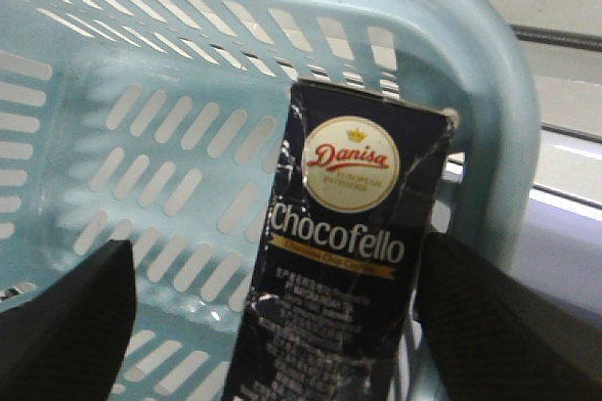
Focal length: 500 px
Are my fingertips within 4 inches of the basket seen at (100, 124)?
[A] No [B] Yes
A
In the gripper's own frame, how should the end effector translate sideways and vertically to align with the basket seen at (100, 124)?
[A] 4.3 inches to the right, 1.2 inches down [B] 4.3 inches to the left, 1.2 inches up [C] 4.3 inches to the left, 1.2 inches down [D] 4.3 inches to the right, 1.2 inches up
C
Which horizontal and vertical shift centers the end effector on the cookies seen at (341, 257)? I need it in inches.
0.6 inches to the right, 0.3 inches up
